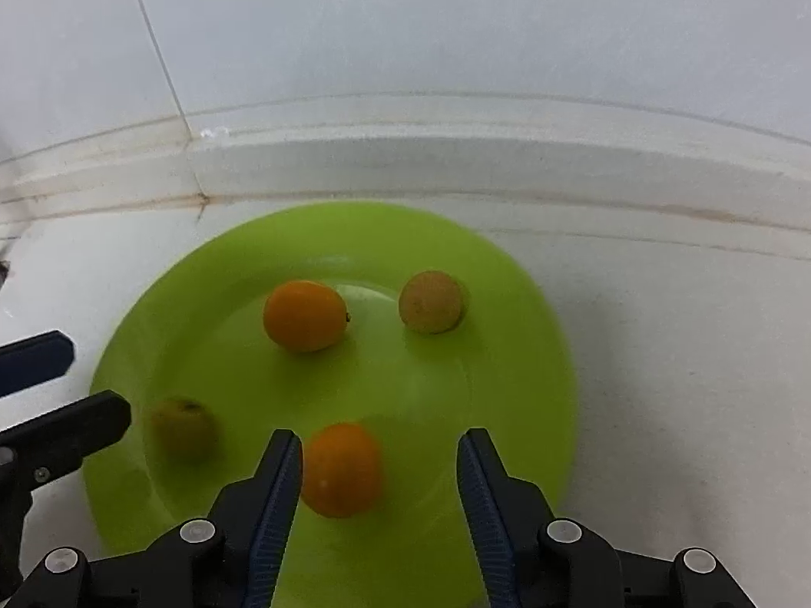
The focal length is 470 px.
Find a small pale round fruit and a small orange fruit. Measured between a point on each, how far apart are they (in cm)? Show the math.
Small pale round fruit: pixel (430, 301), depth: about 19.9 cm
Small orange fruit: pixel (302, 315), depth: about 20.0 cm
Gap in the image plane: about 5.5 cm
Depth gap = 20.0 - 19.9 = 0.1 cm
Distance = sqrt(gap in the image plane^2 + depth gap^2) = sqrt(5.5^2 + 0.1^2) = 5.5 cm
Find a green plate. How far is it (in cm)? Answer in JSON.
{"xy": [365, 581], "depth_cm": 14.5}
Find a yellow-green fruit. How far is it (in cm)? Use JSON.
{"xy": [182, 429], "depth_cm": 17.8}
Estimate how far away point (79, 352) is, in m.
0.241
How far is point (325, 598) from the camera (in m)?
0.141
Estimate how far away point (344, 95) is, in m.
0.252
